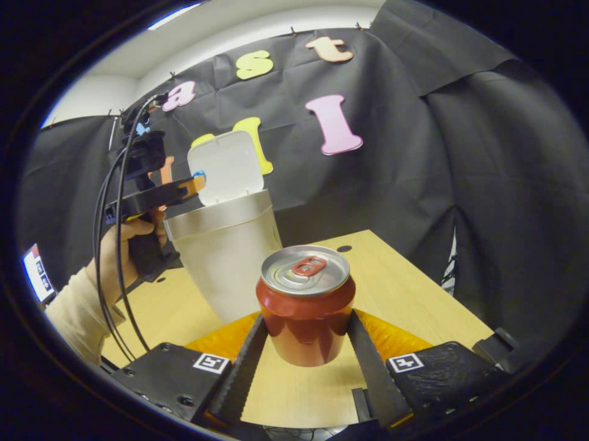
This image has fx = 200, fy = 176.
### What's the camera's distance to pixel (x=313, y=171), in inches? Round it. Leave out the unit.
29

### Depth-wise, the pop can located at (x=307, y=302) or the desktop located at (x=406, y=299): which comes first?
pop can

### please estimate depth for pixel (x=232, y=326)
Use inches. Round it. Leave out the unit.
4

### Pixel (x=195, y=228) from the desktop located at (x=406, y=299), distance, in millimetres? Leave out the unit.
425

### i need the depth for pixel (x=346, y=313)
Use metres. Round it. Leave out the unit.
0.10

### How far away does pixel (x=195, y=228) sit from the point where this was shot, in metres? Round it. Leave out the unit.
0.31

